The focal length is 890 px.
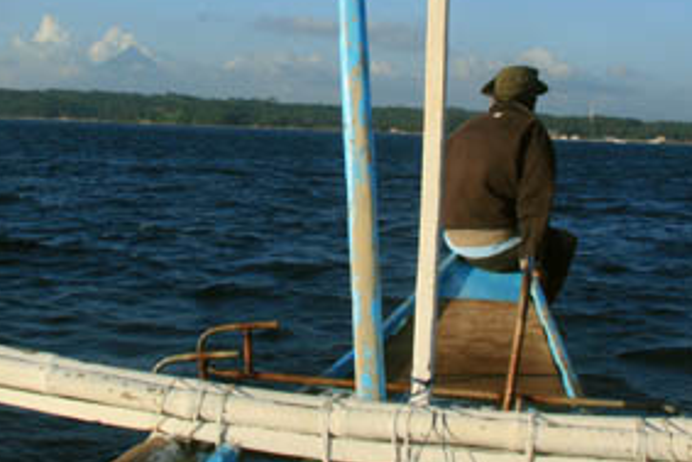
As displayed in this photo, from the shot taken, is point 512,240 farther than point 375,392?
Yes

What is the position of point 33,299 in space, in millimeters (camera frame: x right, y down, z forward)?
(-5302, 1120, 15081)

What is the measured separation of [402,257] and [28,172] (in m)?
33.4

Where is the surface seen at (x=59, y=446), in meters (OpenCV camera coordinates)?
(-2.83, 2.08, 9.02)

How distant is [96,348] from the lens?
12.2 m

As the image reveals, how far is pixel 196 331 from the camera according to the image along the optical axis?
1349 centimetres

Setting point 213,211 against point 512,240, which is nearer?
point 512,240

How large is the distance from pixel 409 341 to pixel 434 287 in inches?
120

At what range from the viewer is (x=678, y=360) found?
516 inches

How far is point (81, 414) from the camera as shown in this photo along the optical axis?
405 centimetres

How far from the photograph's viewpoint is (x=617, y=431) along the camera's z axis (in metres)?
3.77

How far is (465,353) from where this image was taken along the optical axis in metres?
6.73

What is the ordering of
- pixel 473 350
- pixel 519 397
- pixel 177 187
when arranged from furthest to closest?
pixel 177 187, pixel 473 350, pixel 519 397

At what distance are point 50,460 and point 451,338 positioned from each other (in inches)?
163

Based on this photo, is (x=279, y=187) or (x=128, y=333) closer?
(x=128, y=333)

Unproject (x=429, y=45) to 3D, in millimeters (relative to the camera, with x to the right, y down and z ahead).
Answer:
(386, -871, 4078)

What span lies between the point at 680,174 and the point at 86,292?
7052 cm

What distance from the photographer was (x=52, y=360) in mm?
4022

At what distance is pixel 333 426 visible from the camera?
3.94 m

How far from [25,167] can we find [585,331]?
4536cm

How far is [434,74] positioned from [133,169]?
5270 cm

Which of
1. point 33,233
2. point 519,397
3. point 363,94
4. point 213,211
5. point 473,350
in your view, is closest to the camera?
point 363,94

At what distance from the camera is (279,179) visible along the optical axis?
51.4m
